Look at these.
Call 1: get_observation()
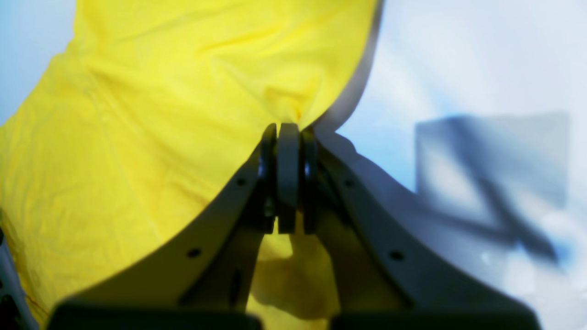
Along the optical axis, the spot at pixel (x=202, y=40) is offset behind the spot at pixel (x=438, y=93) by four centimetres.
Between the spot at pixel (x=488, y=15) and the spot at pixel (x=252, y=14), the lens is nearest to the spot at pixel (x=488, y=15).
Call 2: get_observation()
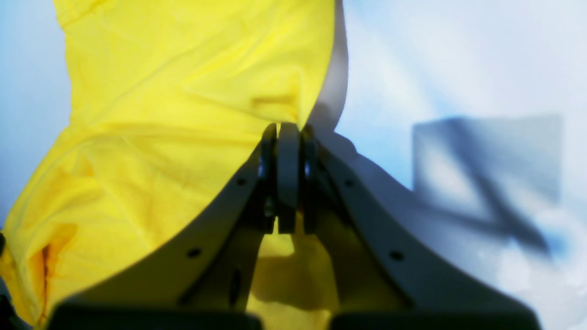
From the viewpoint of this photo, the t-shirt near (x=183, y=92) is fourteen centimetres away.
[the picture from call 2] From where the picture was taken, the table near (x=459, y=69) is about ten centimetres away.
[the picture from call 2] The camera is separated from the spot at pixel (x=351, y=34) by eleven centimetres.
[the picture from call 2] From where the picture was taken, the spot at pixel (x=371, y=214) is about seven centimetres away.
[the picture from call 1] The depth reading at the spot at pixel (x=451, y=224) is ten centimetres.
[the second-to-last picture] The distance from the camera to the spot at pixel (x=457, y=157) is ten centimetres.
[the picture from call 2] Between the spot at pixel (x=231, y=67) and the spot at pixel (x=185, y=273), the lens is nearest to the spot at pixel (x=185, y=273).
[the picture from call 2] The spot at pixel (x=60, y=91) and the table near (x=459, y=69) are thirty centimetres apart.
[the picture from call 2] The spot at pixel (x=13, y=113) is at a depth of twenty-seven centimetres.
